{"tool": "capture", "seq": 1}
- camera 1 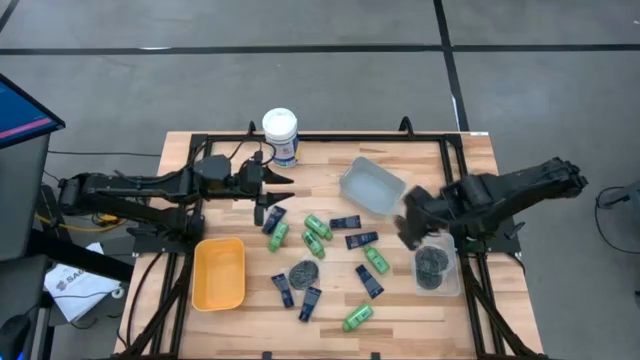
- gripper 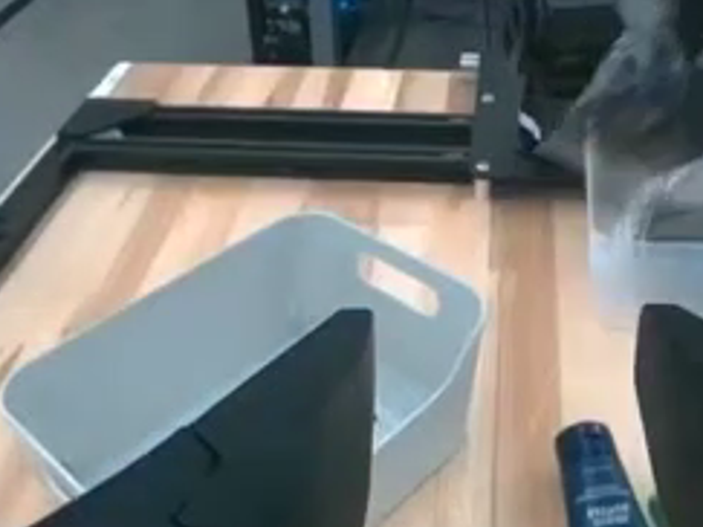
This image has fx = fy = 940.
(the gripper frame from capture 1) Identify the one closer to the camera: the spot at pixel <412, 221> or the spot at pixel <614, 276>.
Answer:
The spot at pixel <614, 276>.
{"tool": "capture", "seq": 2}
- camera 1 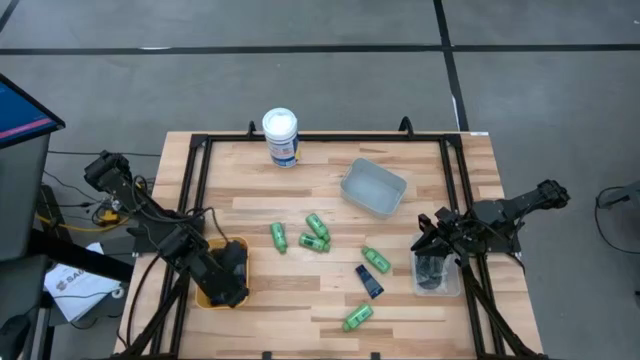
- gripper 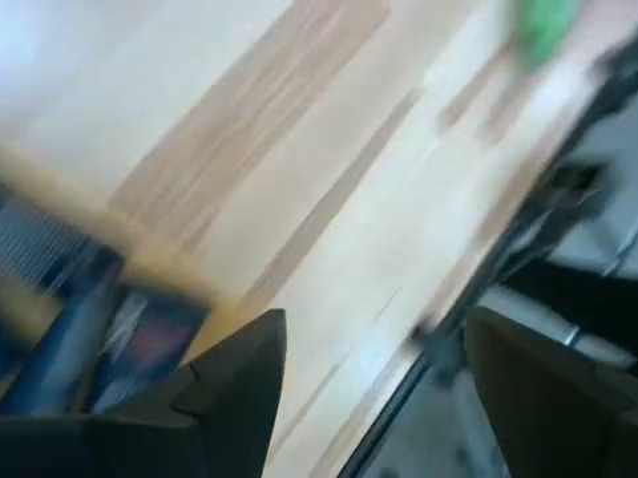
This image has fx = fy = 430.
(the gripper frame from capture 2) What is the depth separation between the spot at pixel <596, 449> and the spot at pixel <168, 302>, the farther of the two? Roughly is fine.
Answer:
164 mm.
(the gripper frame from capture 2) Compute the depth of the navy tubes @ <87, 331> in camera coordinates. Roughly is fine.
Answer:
202 mm.
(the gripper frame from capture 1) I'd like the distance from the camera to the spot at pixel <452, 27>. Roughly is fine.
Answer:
2591 mm.
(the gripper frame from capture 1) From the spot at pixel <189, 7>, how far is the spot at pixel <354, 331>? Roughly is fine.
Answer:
3297 mm.
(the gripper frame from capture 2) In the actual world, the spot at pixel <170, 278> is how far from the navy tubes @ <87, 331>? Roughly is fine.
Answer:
45 mm.
